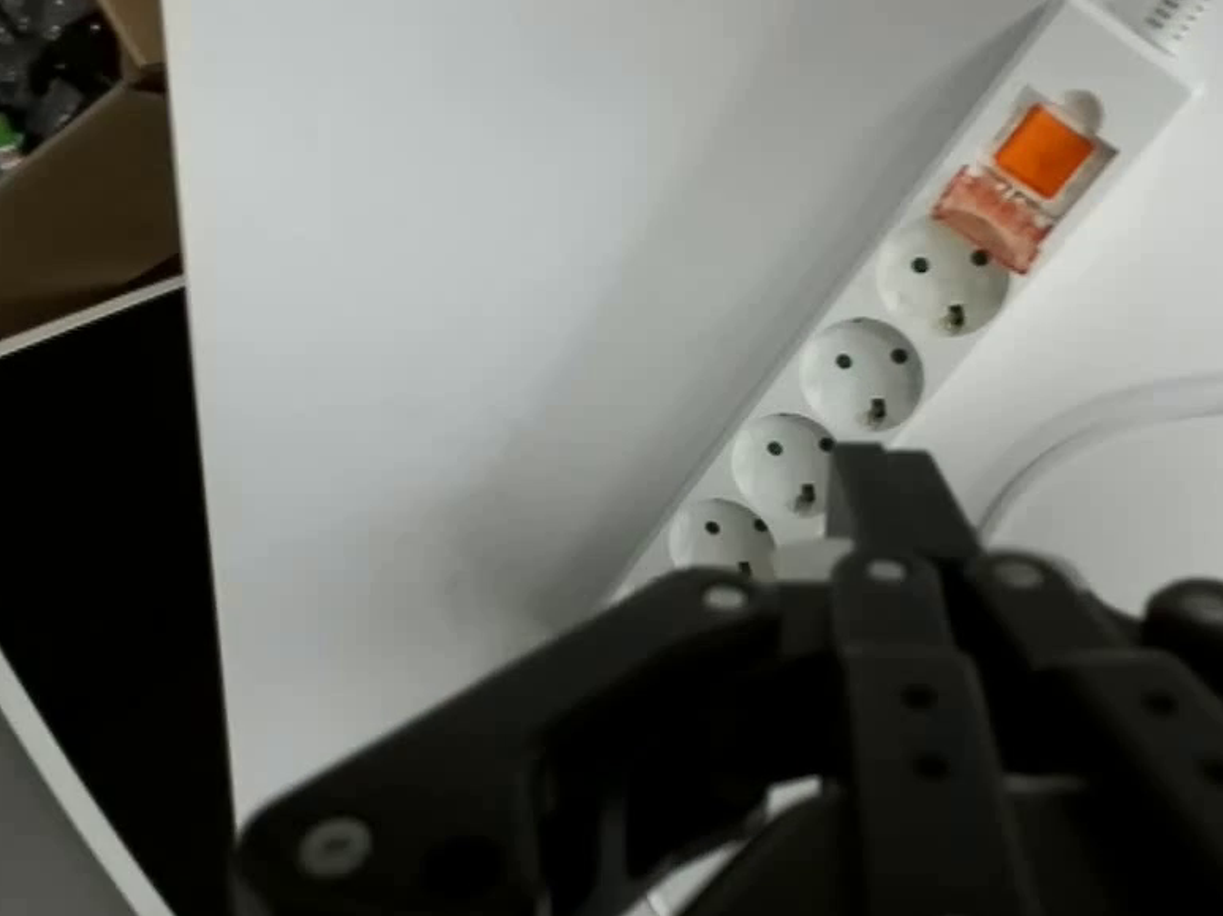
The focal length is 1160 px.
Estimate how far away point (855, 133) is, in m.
0.39
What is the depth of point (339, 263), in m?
0.47
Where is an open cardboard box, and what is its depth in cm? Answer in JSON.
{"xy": [41, 217], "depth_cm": 91.9}
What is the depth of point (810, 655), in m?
0.12
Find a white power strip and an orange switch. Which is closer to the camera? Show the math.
White power strip: at (856, 375), depth ~ 38.7 cm
Orange switch: at (1043, 152), depth ~ 33.6 cm
Comparison: 33.6 < 38.7
Answer: orange switch
